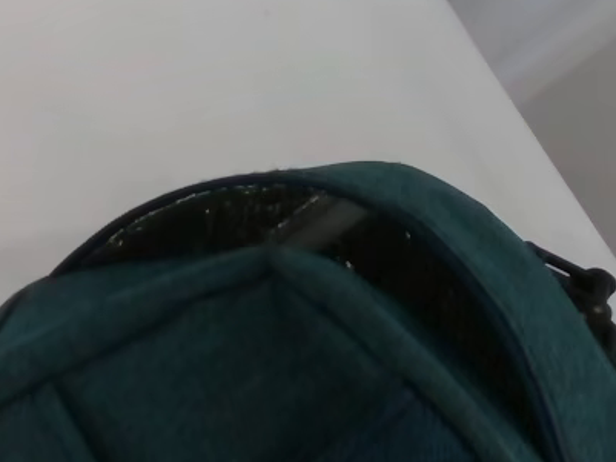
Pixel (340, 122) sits 61.2 cm from the camera.
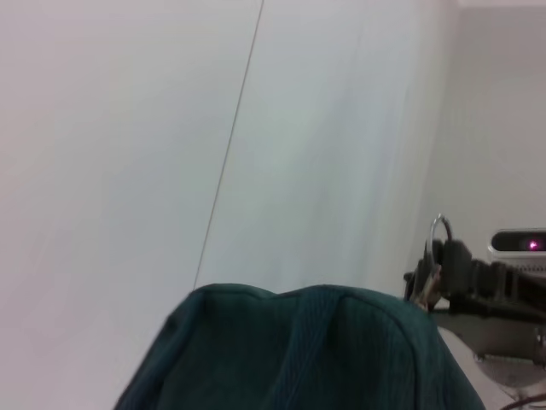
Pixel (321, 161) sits 97.5 cm from the camera.
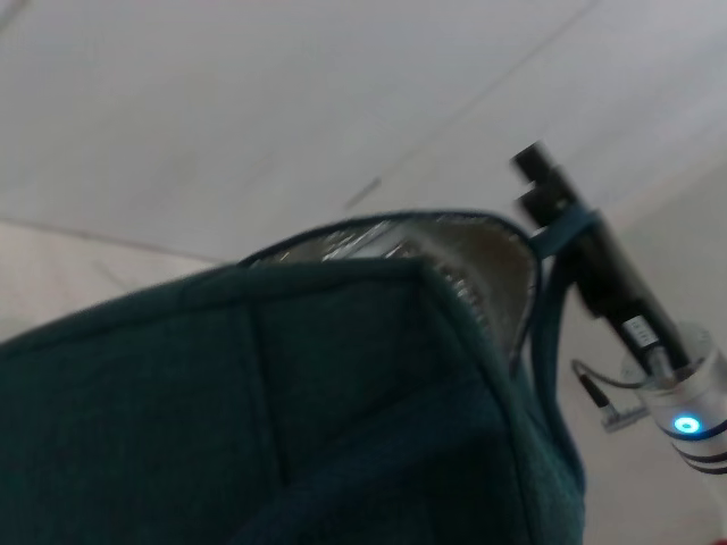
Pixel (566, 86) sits 68.4 cm from the camera.
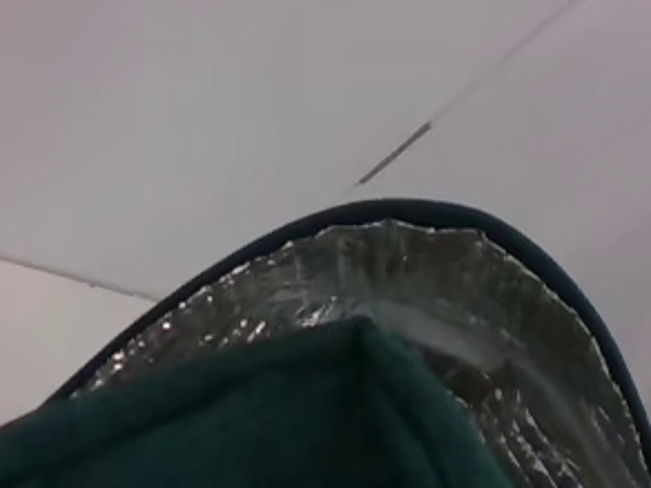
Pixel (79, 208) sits 53.0 cm from the camera.
